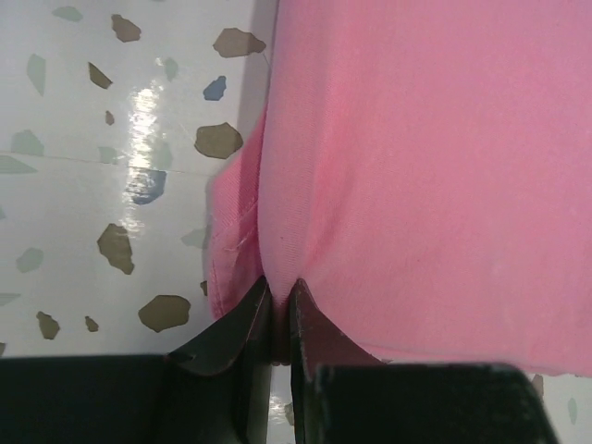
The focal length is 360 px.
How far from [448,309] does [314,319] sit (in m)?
0.091

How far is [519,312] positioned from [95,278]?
0.626 feet

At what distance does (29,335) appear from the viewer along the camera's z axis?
4.96 inches

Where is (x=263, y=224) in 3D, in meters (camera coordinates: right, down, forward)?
(-0.015, 0.000, 0.136)

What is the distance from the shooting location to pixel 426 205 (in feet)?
0.506

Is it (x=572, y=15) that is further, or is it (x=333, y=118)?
(x=572, y=15)

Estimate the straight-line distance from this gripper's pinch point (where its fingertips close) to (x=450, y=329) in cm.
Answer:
8.2

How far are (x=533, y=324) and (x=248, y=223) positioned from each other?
6.08 inches

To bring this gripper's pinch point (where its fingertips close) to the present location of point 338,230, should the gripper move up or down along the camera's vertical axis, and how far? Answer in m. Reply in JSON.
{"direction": "up", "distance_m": 0.022}

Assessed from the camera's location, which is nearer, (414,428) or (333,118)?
(414,428)

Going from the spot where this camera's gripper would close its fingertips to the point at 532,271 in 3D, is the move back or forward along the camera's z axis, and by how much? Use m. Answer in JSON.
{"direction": "forward", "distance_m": 0.027}

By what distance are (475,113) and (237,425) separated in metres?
0.156

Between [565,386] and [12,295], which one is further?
[565,386]

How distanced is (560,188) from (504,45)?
7.3 centimetres

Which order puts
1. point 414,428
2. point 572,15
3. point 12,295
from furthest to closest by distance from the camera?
point 572,15 > point 12,295 > point 414,428

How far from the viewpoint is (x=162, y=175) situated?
138 mm

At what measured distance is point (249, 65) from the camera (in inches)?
5.79

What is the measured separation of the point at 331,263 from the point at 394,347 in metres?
0.052

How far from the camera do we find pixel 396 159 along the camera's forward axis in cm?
15.0

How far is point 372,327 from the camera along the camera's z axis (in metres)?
0.154

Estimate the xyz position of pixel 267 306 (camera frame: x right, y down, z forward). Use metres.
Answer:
(-0.011, 0.027, 0.120)

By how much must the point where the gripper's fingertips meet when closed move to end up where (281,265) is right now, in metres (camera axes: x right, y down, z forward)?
(0.001, -0.009, -0.011)

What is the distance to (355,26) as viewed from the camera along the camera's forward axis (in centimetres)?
14.5

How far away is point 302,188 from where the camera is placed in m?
0.139

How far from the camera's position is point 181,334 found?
5.62 inches

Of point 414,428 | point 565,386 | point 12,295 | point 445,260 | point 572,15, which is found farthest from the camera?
point 565,386

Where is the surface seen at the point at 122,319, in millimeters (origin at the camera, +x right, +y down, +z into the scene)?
(-68, 36, 136)
